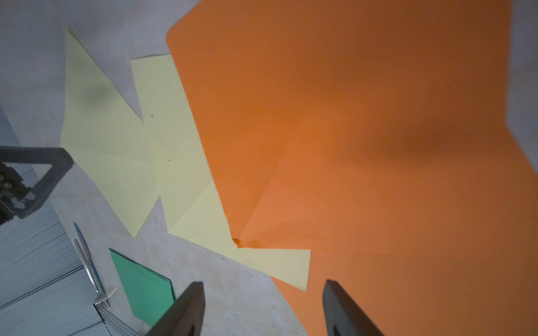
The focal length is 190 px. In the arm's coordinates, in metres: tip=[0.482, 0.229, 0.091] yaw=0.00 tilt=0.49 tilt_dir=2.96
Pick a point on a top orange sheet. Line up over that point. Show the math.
Top orange sheet: at (365, 154)
Where the gripper would land: (308, 211)
Gap right in the image: about 0.033 m
Gap up in the image: about 0.050 m
Image right, in the arm's axes = (cos(yaw), sin(yaw)) = (cos(0.00), sin(0.00)) = (1.000, 0.000)
Image up, in the arm's axes = (-sin(yaw), cos(yaw)) = (0.000, 1.000)
Move = gap right * image right + gap up * image up = 0.033 * (1.000, 0.000) + 0.050 * (0.000, 1.000) = (0.033, 0.050) m
New position = tip + move = (0.482, 0.229) + (0.033, 0.050) = (0.515, 0.279) m
Length of the move = sqrt(0.033^2 + 0.050^2) = 0.060 m
Lined up to begin with (within 0.02 m)? 0.060 >= 0.02, so no
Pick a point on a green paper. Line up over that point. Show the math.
Green paper: at (148, 288)
Where the gripper would land: (308, 211)
Gap right in the image: about -0.299 m
Gap up in the image: about -0.249 m
Image right, in the arm's axes = (cos(yaw), sin(yaw)) = (cos(0.00), sin(0.00)) = (1.000, 0.000)
Image up, in the arm's axes = (-sin(yaw), cos(yaw)) = (0.000, 1.000)
Move = gap right * image right + gap up * image up = -0.299 * (1.000, 0.000) + (-0.249) * (0.000, 1.000) = (-0.299, -0.249) m
New position = tip + move = (0.482, 0.229) + (-0.299, -0.249) = (0.183, -0.020) m
Length of the move = sqrt((-0.299)^2 + (-0.249)^2) = 0.389 m
Lined up to begin with (within 0.02 m)? 0.389 >= 0.02, so no
